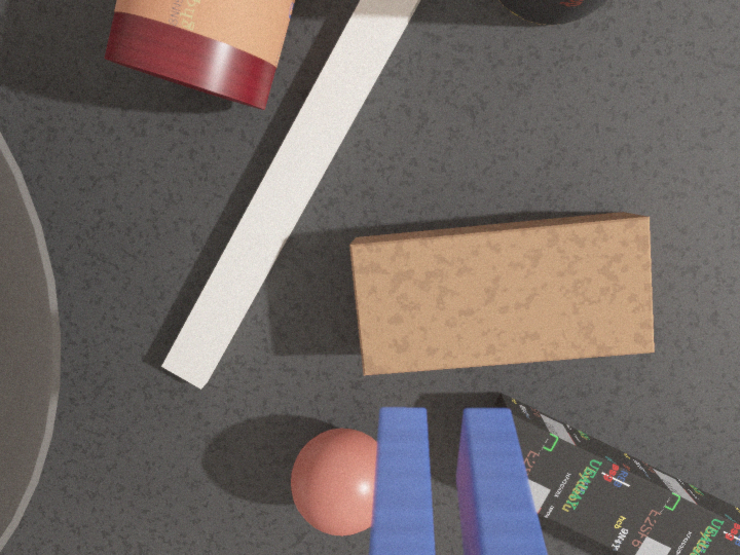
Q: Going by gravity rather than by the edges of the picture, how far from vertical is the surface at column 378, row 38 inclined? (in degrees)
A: 90 degrees.
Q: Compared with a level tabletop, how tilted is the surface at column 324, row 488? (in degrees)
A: 22 degrees.
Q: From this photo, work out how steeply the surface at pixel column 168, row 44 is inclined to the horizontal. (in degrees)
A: 3 degrees.
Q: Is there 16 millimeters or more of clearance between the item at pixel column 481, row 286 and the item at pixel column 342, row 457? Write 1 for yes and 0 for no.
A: 1
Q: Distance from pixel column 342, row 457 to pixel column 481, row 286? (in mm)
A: 81 millimeters.
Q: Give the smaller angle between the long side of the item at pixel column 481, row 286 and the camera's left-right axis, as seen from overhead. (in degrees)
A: 6 degrees.
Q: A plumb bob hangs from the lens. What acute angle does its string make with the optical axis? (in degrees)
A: 10 degrees.
